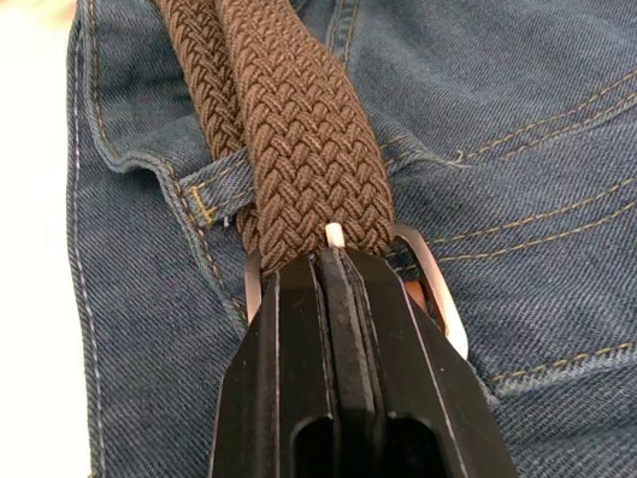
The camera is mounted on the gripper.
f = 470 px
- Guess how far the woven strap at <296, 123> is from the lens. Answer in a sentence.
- The camera sees the woven strap at <296, 123> at a depth of 10.4 cm.
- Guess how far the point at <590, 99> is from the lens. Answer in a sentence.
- The camera sees the point at <590, 99> at a depth of 14.7 cm.
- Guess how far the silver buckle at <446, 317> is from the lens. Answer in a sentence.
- The camera sees the silver buckle at <446, 317> at a depth of 8.5 cm.
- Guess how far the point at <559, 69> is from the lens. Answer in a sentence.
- The camera sees the point at <559, 69> at a depth of 15.6 cm.
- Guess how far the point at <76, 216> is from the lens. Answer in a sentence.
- The camera sees the point at <76, 216> at a depth of 13.1 cm.
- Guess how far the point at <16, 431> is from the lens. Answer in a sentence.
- The camera sees the point at <16, 431> at a depth of 10.0 cm.
